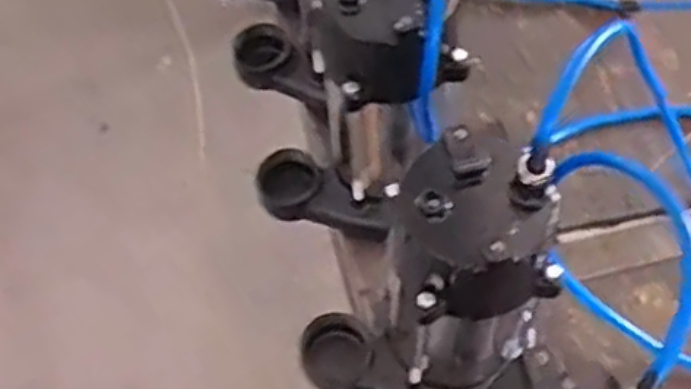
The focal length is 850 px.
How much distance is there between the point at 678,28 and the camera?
835 millimetres

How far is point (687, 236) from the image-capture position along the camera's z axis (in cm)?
39.5

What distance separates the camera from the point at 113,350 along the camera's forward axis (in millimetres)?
1635

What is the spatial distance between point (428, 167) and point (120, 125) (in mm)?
1459

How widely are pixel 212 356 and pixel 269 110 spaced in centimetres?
49.0

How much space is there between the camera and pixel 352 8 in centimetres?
56.3

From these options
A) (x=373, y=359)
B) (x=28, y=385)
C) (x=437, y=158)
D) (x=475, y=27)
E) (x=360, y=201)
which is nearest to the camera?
(x=437, y=158)

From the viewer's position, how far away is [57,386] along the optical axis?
5.241ft

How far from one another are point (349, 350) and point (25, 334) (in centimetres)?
117.1

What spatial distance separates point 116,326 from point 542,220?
1327 mm

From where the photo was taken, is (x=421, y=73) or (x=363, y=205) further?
(x=363, y=205)

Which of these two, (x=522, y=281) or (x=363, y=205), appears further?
(x=363, y=205)

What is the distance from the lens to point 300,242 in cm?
163.7

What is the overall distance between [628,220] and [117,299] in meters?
1.175

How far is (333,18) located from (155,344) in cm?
118.7

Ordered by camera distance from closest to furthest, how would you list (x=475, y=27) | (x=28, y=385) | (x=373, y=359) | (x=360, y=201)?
1. (x=373, y=359)
2. (x=360, y=201)
3. (x=475, y=27)
4. (x=28, y=385)

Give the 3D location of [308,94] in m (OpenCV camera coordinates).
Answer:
(-0.033, -0.091, 0.773)

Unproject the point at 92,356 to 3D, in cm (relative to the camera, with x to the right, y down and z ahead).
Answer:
(-49.2, 31.4, 163.2)

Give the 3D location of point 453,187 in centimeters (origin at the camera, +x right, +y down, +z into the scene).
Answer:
(6.0, -0.4, 48.1)

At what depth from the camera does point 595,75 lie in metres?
0.817

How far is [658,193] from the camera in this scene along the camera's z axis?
0.413 m

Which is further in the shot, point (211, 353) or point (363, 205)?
point (211, 353)

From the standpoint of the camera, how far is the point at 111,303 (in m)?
1.676
